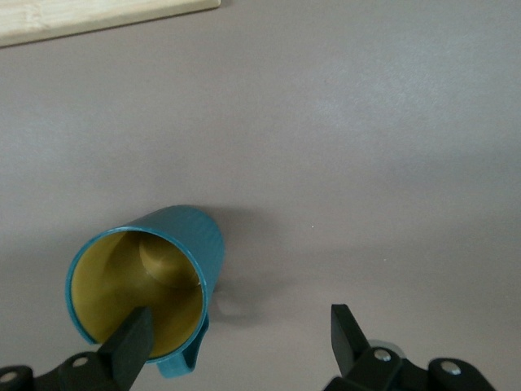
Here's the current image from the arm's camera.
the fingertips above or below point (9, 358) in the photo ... Above
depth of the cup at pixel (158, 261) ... 0.27 m
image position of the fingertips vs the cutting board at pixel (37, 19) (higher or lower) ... Lower
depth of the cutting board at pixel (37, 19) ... 0.24 m
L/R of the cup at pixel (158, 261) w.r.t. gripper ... Left
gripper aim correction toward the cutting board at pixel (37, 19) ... Left 0.16 m / up 0.18 m
